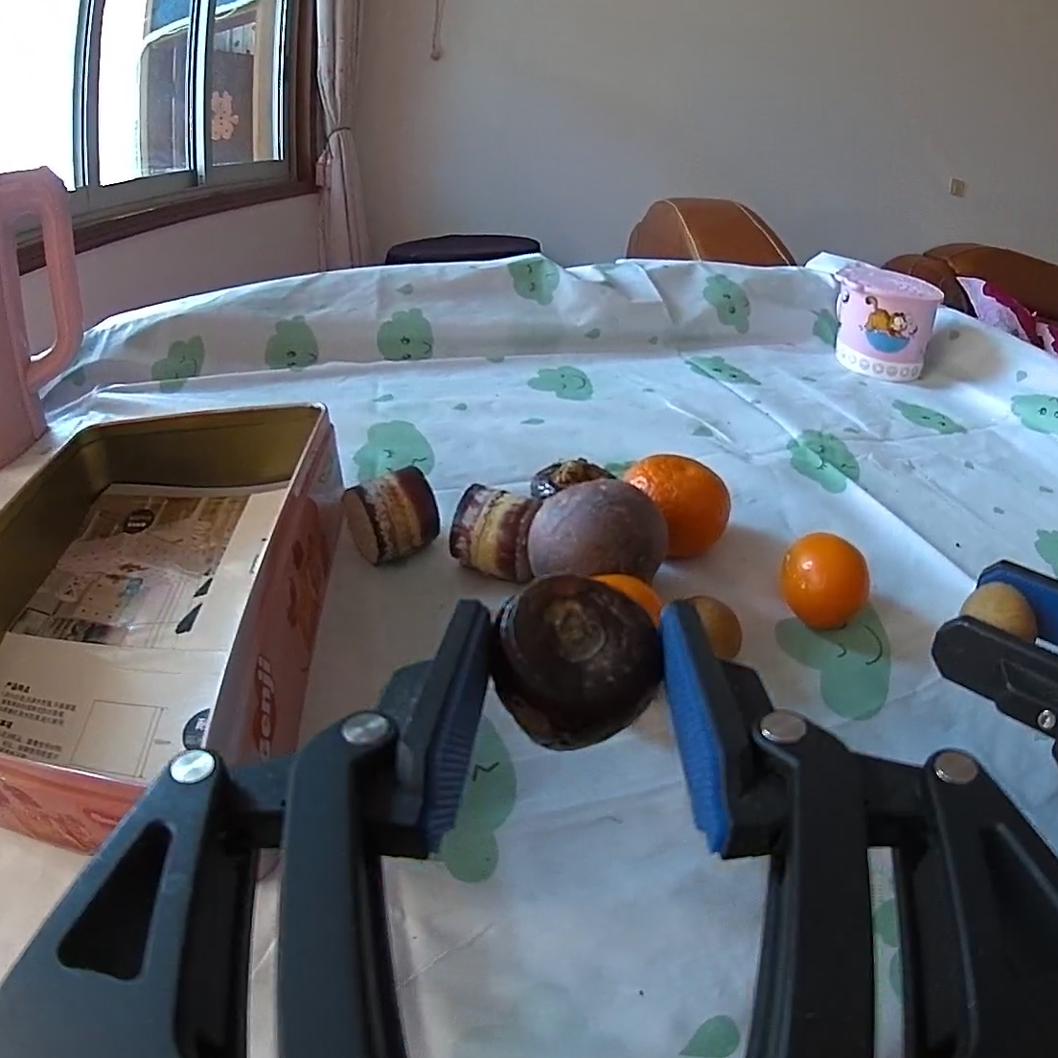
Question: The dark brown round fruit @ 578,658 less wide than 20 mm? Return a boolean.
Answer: False

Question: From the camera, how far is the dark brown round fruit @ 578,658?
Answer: Approximately 109 mm.

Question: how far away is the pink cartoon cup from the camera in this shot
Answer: Approximately 426 mm.

